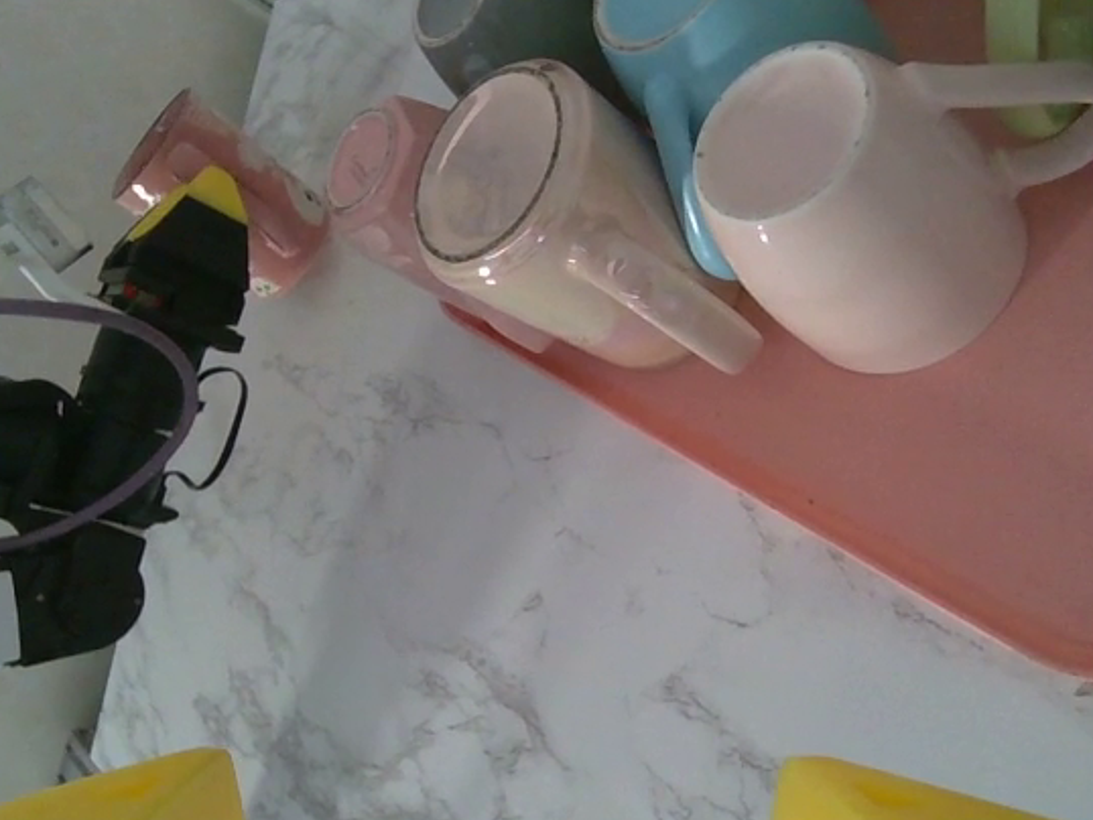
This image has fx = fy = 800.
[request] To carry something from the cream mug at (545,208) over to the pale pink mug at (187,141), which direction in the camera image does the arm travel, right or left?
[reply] left
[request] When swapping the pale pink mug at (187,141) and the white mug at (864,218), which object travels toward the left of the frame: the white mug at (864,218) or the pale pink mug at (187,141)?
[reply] the white mug
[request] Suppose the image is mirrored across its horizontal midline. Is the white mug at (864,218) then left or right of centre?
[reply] right
